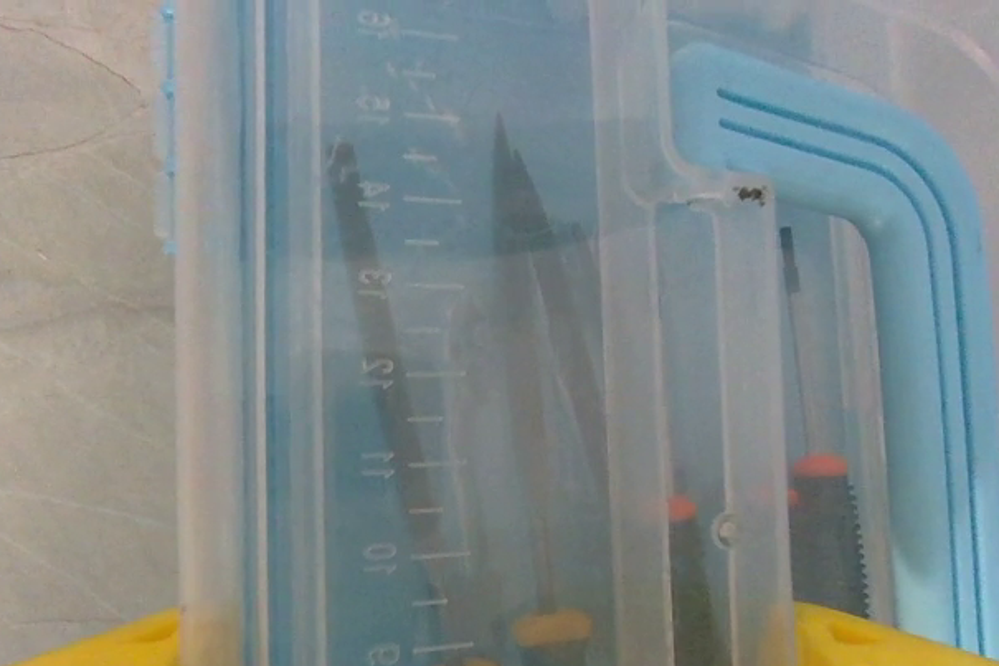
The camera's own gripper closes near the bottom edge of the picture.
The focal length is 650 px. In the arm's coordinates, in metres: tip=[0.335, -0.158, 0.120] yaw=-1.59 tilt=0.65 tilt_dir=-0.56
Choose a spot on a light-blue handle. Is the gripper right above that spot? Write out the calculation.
Light-blue handle: pixel (839, 152)
Spot straight below the gripper: (499, 644)
Error right in the picture ≈ 0.053 m
Error up in the picture ≈ 0.075 m
Picture right, in the arm's axes = (cos(yaw), sin(yaw)) = (cos(-1.59), sin(-1.59)) = (-0.019, -1.000)
Picture up, in the arm's axes = (-sin(yaw), cos(yaw)) = (1.000, -0.019)
Move = error right × picture right + error up × picture up = 0.053 × (-0.019, -1.000) + 0.075 × (1.000, -0.019) = (0.074, -0.054) m
Goal = tip + move = (0.335, -0.158) + (0.074, -0.054) = (0.409, -0.212) m
Distance to move = √(0.074² + (-0.054)²) = 0.092 m
Lined up (within 0.02 m)? 0.092 ≥ 0.02, so no
